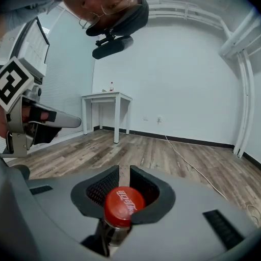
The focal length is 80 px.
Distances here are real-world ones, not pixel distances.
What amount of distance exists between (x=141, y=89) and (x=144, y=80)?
193 millimetres

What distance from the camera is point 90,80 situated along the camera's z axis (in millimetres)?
1349

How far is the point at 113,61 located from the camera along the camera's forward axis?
133.0 cm

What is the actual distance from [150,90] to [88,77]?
4.269 ft

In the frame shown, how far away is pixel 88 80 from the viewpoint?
1.276 metres

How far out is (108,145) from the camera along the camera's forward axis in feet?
3.406

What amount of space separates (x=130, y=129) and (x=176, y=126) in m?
0.915

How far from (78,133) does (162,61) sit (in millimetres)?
2115

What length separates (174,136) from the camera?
140.1cm

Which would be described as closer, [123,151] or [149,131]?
[123,151]

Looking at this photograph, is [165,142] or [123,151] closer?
[123,151]

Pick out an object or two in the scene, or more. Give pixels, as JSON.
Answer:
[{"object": "cap", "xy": [122, 205]}]

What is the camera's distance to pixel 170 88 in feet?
3.955

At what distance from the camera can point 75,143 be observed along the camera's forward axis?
3.228ft

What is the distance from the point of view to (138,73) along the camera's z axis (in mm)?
1296

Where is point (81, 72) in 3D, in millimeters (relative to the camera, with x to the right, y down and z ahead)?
(-917, -1106, 1086)

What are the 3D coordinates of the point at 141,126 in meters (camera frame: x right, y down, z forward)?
(0.224, -0.088, 1.559)

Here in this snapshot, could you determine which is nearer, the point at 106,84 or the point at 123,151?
the point at 123,151
